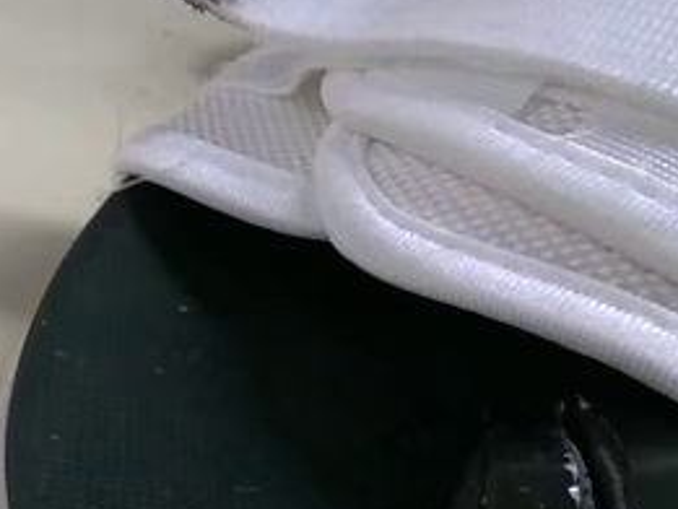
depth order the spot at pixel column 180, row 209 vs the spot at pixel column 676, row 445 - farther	the spot at pixel column 180, row 209
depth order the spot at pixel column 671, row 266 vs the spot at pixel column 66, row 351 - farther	the spot at pixel column 66, row 351
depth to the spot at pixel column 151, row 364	10.9 centimetres
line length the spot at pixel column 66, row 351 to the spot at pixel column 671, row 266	6.2 centimetres
